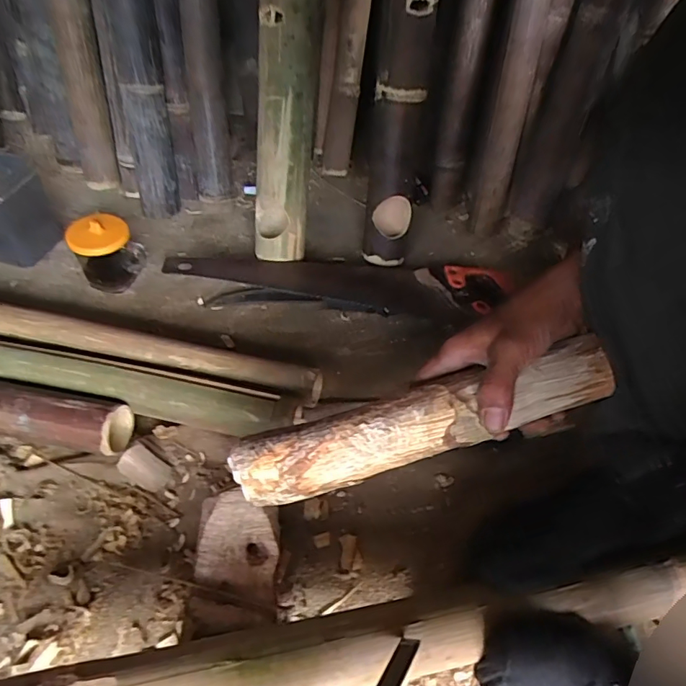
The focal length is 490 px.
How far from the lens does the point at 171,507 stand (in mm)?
510

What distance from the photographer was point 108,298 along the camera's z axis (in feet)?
2.298

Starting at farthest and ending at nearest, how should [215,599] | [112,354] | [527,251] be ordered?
[527,251] → [112,354] → [215,599]

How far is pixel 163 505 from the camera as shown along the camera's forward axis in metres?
0.511

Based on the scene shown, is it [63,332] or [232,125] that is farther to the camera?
[232,125]

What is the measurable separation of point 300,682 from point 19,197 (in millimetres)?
666

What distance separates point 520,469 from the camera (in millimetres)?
523

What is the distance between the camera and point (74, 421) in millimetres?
510

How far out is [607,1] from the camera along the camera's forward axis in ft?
2.046

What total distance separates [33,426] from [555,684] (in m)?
0.527

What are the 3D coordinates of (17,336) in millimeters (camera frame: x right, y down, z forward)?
(-399, -8, 607)

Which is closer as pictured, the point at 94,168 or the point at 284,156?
the point at 284,156

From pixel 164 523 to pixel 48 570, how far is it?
4.24 inches

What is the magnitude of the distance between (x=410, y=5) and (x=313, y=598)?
2.177 feet

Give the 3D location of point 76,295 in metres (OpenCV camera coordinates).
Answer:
(-0.378, -0.068, 0.701)

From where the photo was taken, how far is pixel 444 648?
14.62 inches

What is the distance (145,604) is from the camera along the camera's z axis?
452 mm

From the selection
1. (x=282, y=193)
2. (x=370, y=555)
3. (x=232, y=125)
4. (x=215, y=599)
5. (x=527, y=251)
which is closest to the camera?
(x=215, y=599)

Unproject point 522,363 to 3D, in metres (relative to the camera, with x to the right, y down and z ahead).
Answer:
(0.136, 0.016, 0.376)

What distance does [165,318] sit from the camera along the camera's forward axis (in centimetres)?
68.8

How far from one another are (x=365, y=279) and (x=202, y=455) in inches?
12.54

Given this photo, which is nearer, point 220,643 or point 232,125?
point 220,643

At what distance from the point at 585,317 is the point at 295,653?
0.337 metres
